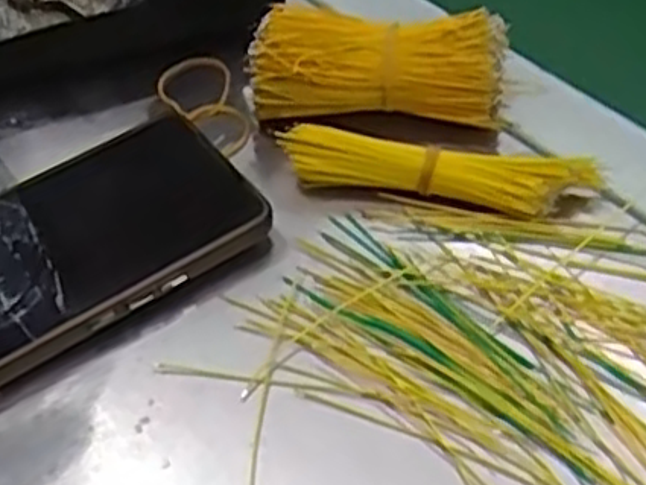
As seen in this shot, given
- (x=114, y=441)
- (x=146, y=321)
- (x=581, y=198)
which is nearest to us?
(x=114, y=441)

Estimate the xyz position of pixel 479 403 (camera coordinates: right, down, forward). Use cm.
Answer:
(4.9, 5.1, 29.8)

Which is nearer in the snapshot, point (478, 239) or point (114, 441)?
point (114, 441)

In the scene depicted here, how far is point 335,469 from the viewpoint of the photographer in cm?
28.5

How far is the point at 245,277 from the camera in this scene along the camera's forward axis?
0.34m

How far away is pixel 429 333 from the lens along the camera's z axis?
0.32 m

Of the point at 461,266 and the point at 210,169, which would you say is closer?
the point at 461,266

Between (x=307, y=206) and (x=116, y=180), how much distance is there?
0.269 ft

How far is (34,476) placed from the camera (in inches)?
11.43

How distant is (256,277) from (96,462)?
9.0cm

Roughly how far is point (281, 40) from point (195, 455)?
0.17 meters

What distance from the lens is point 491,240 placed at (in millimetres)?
342

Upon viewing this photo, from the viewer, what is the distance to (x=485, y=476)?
0.28 metres

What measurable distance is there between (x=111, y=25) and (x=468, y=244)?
0.19 meters

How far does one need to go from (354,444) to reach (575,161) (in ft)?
0.45

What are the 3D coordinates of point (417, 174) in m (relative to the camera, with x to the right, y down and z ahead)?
(0.035, -0.026, 0.355)

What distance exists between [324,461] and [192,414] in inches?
1.81

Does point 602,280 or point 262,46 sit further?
point 262,46

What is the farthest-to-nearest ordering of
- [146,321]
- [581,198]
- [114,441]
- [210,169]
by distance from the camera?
1. [210,169]
2. [581,198]
3. [146,321]
4. [114,441]

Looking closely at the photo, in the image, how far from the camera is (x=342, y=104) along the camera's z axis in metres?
0.38

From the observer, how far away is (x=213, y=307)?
33.2 centimetres

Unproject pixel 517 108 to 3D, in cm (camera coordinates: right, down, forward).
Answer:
(7.9, -5.4, 38.5)

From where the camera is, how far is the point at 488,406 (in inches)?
11.69
